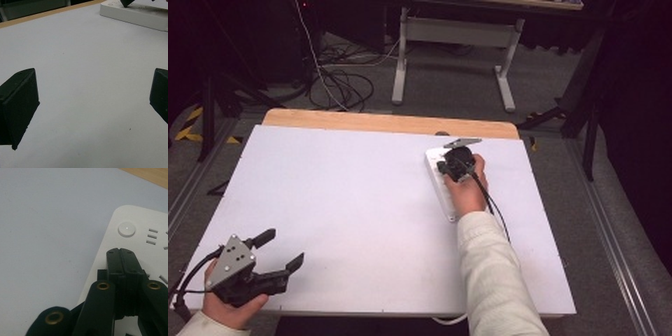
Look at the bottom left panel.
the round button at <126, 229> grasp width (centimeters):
1.5
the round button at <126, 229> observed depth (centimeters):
12.5
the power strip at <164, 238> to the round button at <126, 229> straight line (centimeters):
3.2
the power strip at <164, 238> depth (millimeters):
124
